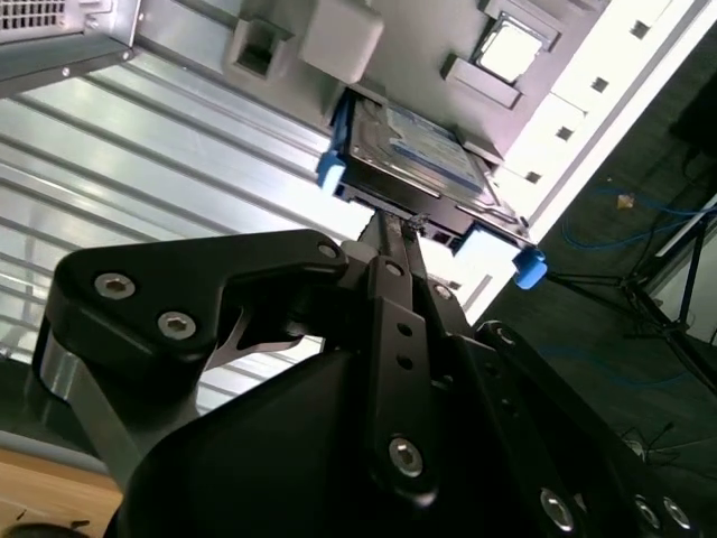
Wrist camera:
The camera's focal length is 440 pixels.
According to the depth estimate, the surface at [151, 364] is 68 mm from the camera.
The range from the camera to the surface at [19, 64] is 211 mm.
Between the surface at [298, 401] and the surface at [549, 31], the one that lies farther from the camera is the surface at [549, 31].
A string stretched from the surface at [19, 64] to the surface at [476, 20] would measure 265 mm.
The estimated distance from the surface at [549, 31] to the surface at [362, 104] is 135 mm.
